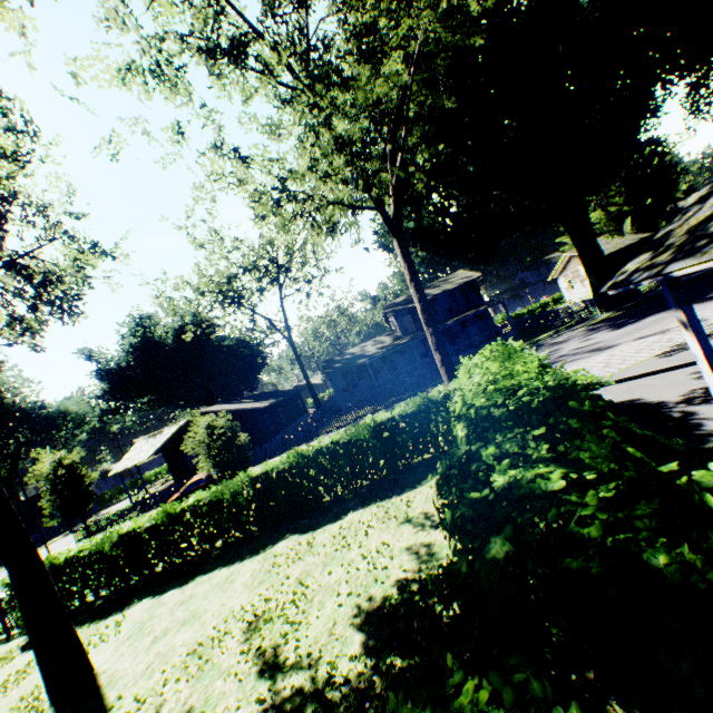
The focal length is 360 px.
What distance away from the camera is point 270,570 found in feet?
32.3

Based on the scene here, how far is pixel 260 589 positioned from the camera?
359 inches

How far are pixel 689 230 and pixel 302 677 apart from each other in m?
9.56

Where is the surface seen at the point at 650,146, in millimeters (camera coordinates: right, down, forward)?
(40915, -29269, 49688)

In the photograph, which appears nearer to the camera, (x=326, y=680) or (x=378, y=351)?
(x=326, y=680)

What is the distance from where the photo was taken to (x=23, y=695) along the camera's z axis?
8922mm

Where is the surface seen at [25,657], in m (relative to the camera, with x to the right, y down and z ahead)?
(-10.68, 9.71, 11.48)

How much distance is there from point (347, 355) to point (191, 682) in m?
38.9

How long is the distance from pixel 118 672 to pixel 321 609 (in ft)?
17.5

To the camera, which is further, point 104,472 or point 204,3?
point 104,472

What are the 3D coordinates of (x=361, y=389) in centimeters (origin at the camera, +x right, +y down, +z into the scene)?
(59, 386, 4188)

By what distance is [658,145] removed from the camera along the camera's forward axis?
4816cm

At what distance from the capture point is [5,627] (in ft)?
47.6

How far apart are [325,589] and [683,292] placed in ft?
29.5

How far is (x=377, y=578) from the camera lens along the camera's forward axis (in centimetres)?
734

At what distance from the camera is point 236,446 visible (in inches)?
660

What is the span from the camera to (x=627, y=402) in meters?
10.5

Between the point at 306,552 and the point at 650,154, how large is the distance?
6487 cm

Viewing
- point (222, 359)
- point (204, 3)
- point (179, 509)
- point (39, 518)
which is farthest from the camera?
point (39, 518)

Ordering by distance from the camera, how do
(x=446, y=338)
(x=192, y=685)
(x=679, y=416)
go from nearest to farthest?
(x=192, y=685), (x=679, y=416), (x=446, y=338)

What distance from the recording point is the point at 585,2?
23.9 meters

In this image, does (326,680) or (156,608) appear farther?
(156,608)

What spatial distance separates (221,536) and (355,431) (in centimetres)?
634
